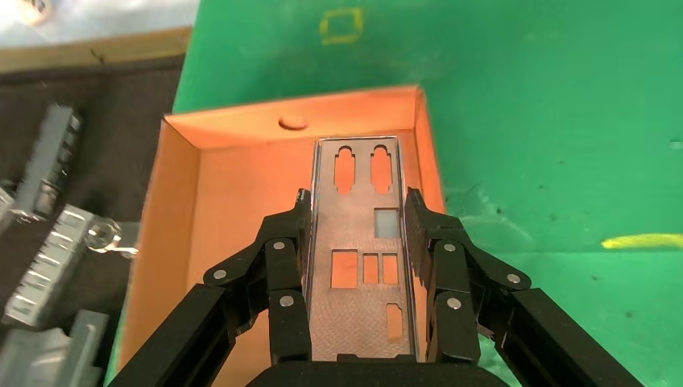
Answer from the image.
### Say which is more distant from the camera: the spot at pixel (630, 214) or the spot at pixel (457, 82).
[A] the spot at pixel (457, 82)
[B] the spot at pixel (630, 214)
A

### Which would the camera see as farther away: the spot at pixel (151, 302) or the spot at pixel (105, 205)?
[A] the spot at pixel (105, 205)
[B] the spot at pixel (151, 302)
A

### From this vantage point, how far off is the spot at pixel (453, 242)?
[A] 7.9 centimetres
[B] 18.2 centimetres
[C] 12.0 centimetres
C

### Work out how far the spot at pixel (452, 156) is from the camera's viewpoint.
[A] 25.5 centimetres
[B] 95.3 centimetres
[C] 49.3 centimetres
A

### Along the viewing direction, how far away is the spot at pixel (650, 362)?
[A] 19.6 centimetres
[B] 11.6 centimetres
A

